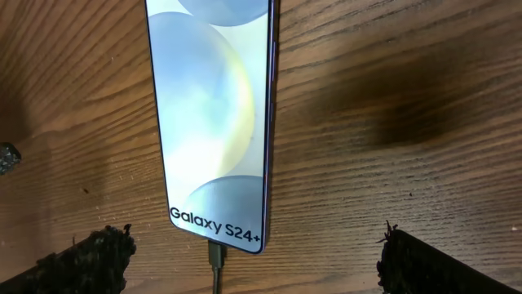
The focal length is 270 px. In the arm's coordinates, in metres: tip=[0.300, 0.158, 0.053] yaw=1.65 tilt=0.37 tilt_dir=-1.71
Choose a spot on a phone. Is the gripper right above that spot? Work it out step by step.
Phone: pixel (214, 115)
Spot straight below the gripper: (298, 172)
Gap right in the image ≈ -0.048 m
Gap up in the image ≈ 0.030 m
Image right, in the arm's axes = (cos(yaw), sin(yaw)) = (cos(1.65), sin(1.65)) = (-0.079, 0.997)
Image up, in the arm's axes = (-sin(yaw), cos(yaw)) = (-0.997, -0.079)
Move = gap right × image right + gap up × image up = -0.048 × (-0.079, 0.997) + 0.030 × (-0.997, -0.079) = (-0.026, -0.050) m
Goal = tip + move = (0.300, 0.158) + (-0.026, -0.050) = (0.274, 0.108) m
Length of the move = √((-0.026)² + (-0.050)²) = 0.056 m
Lined up (within 0.02 m)? 0.056 ≥ 0.02, so no
